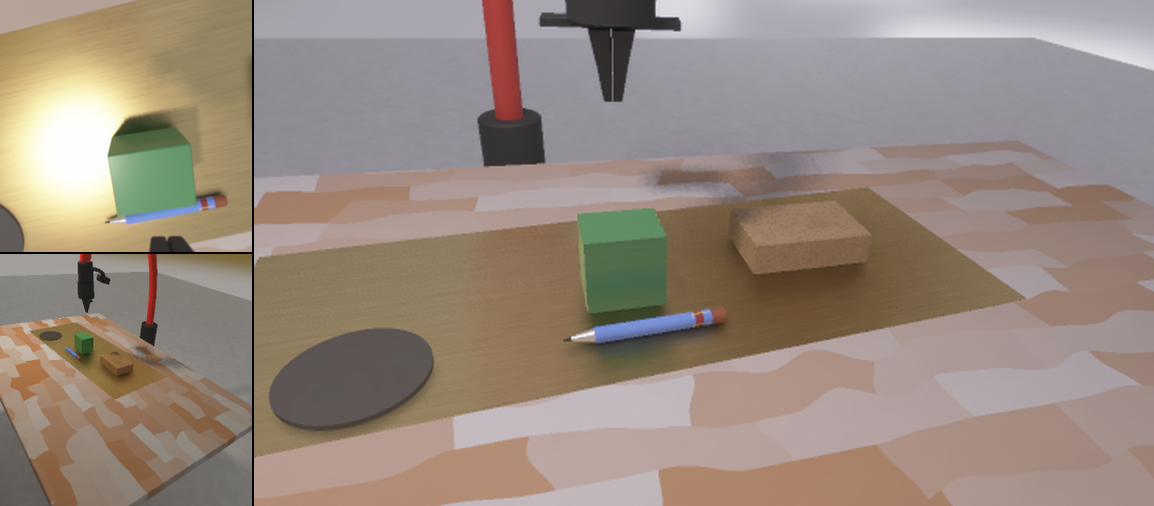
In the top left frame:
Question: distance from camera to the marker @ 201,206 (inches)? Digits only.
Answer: 11.1

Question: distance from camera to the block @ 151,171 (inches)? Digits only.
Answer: 8.5

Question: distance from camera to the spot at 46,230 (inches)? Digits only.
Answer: 11.9

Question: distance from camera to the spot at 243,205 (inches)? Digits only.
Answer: 11.6

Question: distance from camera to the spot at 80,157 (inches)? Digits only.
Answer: 11.2

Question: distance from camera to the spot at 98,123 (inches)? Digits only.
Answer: 11.0

